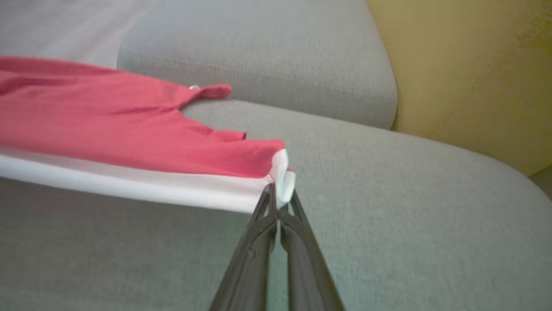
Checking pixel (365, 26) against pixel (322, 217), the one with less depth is pixel (322, 217).
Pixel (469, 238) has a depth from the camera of 21 cm.
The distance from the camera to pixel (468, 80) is 31 cm.
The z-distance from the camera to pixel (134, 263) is 15 cm.
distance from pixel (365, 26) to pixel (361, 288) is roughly 70 cm
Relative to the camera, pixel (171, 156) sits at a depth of 18 cm.
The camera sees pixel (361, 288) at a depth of 16 cm.
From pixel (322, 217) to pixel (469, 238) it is 15 cm.
